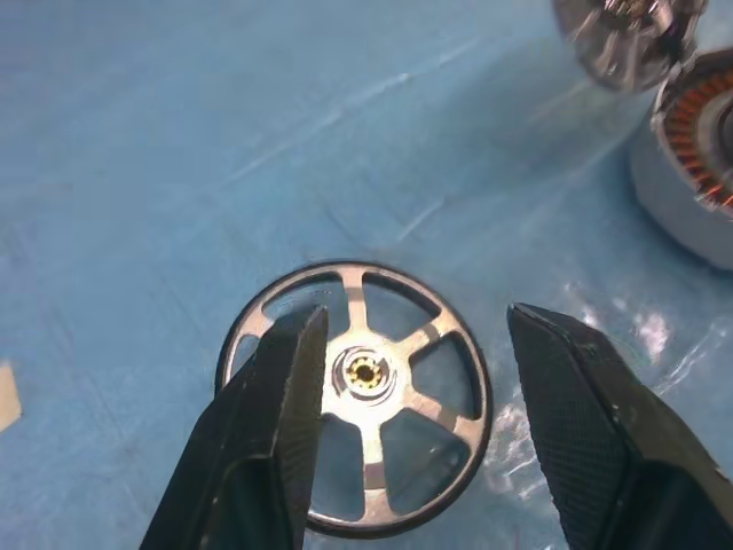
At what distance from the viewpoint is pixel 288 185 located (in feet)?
0.675

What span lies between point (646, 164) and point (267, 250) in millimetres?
155

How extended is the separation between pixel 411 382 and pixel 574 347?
0.091 metres

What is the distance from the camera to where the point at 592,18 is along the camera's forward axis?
0.526 ft

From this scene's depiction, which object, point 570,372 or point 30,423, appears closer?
point 570,372

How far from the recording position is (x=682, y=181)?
16.0 centimetres

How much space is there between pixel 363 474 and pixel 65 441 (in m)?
0.107

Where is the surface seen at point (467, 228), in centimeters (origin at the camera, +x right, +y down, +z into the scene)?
(4.1, -2.1, 19.1)

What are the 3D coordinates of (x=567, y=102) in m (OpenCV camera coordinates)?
(0.096, -0.087, 0.219)

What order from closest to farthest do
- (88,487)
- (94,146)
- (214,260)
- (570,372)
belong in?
(570,372), (88,487), (214,260), (94,146)

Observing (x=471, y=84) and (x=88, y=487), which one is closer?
(x=88, y=487)

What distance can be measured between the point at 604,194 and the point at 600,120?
43 millimetres

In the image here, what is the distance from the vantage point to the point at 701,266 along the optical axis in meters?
0.178

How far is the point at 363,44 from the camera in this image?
245 mm

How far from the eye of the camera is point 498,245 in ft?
0.611

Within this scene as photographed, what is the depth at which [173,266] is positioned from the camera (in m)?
0.189

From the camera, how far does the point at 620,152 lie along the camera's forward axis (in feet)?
0.670

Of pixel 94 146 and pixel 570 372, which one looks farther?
pixel 94 146

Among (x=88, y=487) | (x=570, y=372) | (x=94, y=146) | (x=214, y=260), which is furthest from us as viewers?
(x=94, y=146)

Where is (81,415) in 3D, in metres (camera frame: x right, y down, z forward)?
(-0.106, 0.050, 0.163)

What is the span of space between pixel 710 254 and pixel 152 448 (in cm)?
21.4

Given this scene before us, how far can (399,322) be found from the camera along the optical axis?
0.566ft

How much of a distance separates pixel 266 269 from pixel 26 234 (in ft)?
0.375
